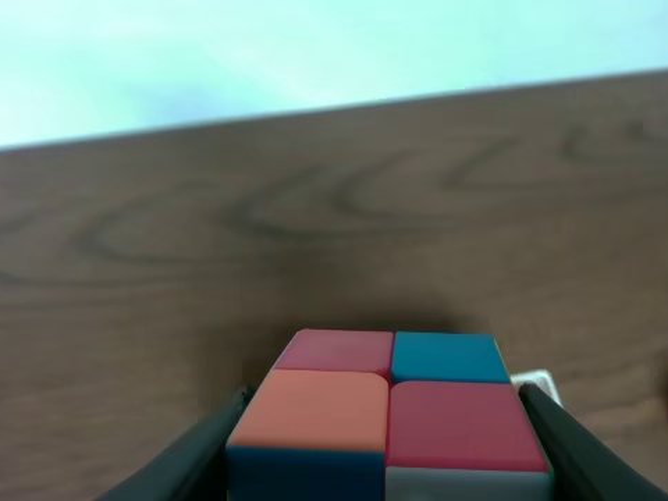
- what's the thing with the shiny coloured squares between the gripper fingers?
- a puzzle cube
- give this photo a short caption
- gripper holding a colourful cube over a wooden surface
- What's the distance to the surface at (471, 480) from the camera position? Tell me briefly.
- That's 62 mm.
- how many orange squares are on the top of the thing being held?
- there's one orange square on top.
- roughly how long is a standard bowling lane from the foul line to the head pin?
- it's about 18 metres, or 60 feet.
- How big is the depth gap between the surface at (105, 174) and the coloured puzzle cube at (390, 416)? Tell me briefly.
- Estimated 323 mm.
